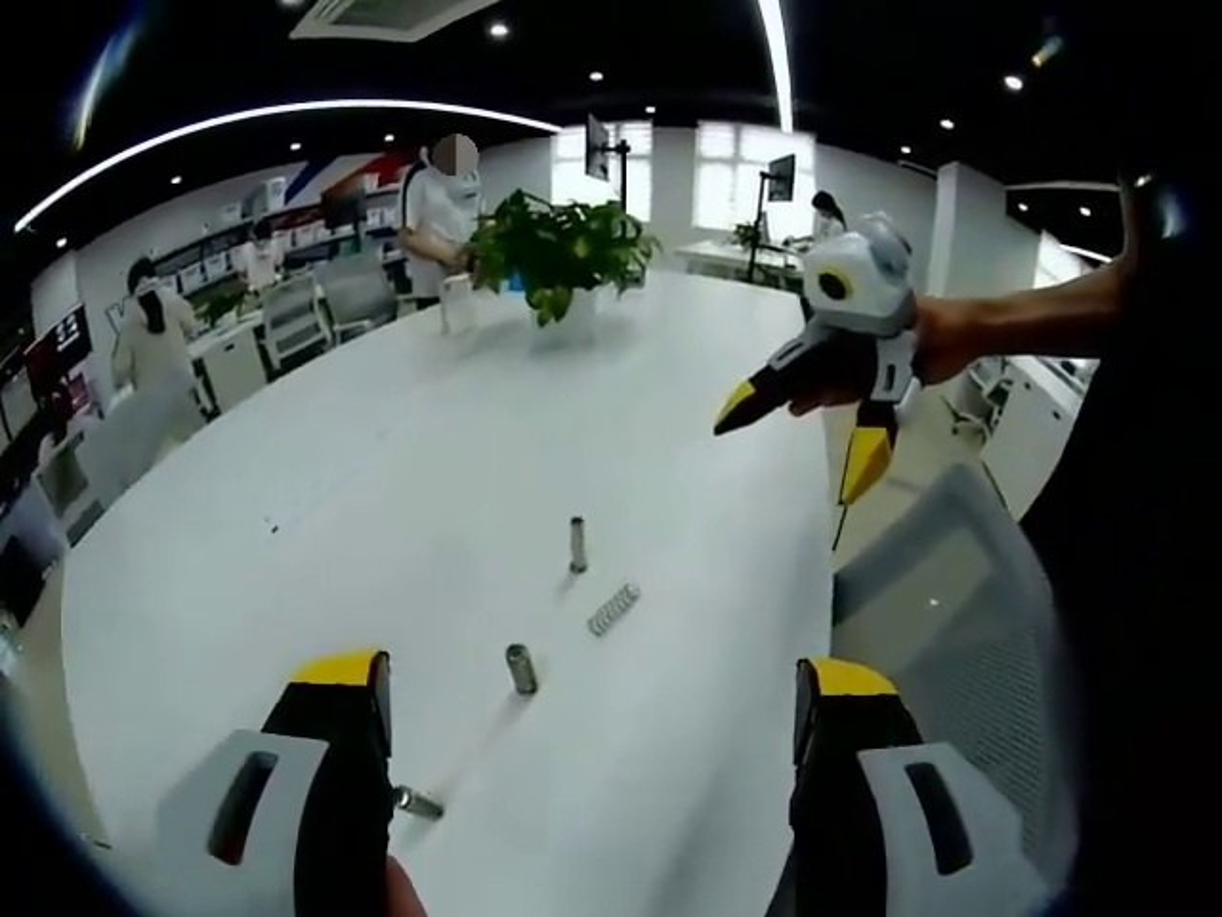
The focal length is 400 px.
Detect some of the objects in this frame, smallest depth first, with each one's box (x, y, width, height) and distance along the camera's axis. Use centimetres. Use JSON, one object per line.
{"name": "metal cylinder", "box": [506, 644, 32, 53], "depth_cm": 22.8}
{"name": "white desk", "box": [63, 273, 768, 644], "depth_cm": 31.7}
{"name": "metal spring", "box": [588, 583, 54, 53], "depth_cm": 31.9}
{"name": "metal cylinder", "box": [569, 516, 19, 57], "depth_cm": 34.1}
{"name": "green potted plant", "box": [470, 189, 191, 138], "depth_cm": 65.2}
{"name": "black monitor", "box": [584, 115, 27, 66], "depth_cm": 159.0}
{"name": "gray mesh chair", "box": [315, 250, 82, 92], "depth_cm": 174.8}
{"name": "black monitor", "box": [768, 155, 28, 48], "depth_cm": 192.4}
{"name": "gray mesh chair", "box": [262, 271, 66, 100], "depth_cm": 208.2}
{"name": "black monitor", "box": [321, 181, 46, 50], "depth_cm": 261.2}
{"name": "white desk", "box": [676, 241, 126, 38], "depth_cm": 285.3}
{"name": "green potted plant", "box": [731, 222, 31, 26], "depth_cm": 333.5}

